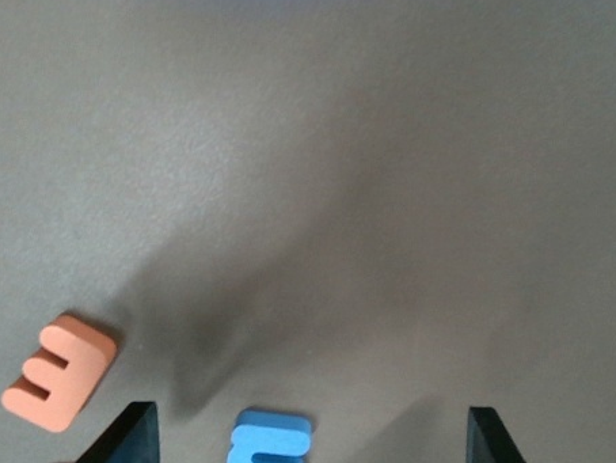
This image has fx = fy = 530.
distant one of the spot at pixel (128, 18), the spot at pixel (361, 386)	The spot at pixel (361, 386).
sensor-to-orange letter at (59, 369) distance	0.156 metres.
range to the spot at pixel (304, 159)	0.147 metres.
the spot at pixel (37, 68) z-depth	0.142 metres.
